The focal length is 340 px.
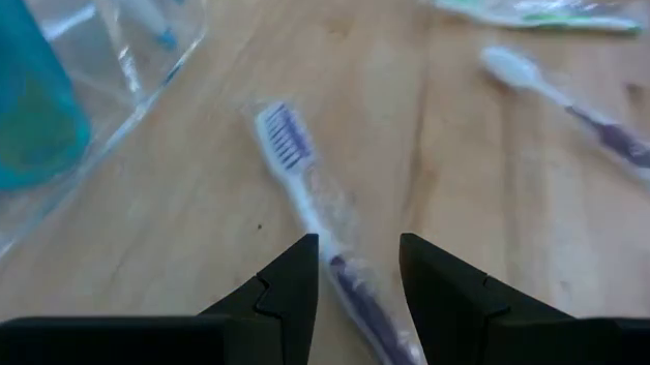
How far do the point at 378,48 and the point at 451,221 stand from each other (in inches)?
4.14

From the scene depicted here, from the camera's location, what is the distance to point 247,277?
117mm

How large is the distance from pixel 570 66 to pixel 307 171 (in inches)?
8.08

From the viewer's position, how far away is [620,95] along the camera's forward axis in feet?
0.714

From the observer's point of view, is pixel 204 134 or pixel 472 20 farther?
pixel 472 20

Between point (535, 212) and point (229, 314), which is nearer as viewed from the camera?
point (229, 314)

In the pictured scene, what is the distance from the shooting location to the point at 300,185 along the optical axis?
0.130m

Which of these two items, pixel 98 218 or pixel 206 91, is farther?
pixel 206 91

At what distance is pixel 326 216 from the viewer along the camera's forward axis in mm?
132

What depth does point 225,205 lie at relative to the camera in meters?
0.128

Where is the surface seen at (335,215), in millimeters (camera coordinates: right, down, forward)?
(4, 13, 135)

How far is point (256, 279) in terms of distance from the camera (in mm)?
73

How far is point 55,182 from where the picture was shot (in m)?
0.119

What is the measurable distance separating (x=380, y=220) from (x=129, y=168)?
0.327 ft

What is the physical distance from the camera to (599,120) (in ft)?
0.586

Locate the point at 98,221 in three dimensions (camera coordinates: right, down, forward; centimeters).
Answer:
(-7.8, 1.4, 11.6)

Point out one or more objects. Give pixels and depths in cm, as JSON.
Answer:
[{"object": "wrapped purple toothbrush", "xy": [302, 193], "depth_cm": 12.9}]

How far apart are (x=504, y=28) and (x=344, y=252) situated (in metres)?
0.199
